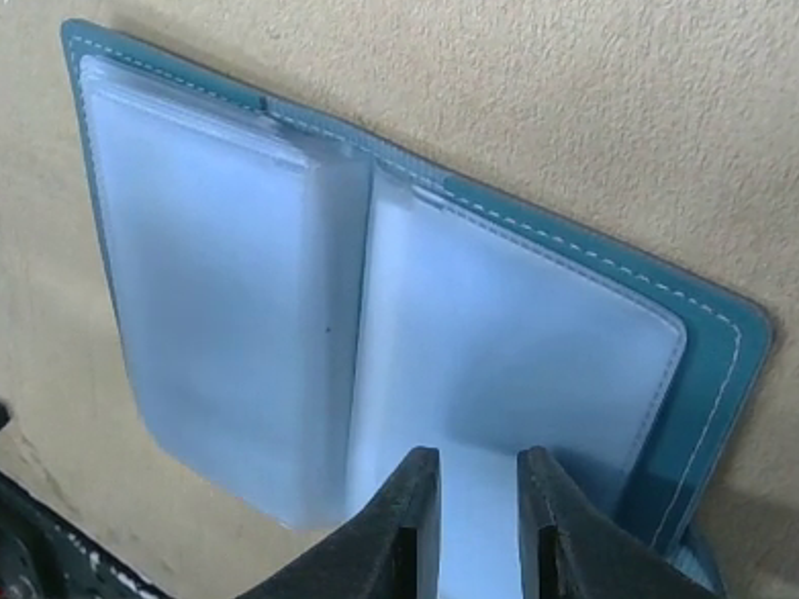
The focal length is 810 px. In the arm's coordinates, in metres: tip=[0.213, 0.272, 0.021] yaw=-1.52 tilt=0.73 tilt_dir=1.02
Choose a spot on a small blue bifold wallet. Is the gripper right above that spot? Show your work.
Small blue bifold wallet: pixel (334, 303)
Spot straight below the gripper: (499, 446)
Gap right in the picture ≈ -0.035 m
Gap up in the picture ≈ 0.024 m
Picture right, in the arm's axes = (cos(yaw), sin(yaw)) = (cos(-1.52), sin(-1.52)) = (0.051, -0.999)
Picture up, in the arm's axes = (-sin(yaw), cos(yaw)) = (0.999, 0.051)
Move = gap right × picture right + gap up × picture up = -0.035 × (0.051, -0.999) + 0.024 × (0.999, 0.051) = (0.022, 0.036) m
New position = tip + move = (0.213, 0.272) + (0.022, 0.036) = (0.235, 0.308) m
Distance to move = √(0.022² + 0.036²) = 0.042 m
Lined up (within 0.02 m)? 0.042 ≥ 0.02, so no
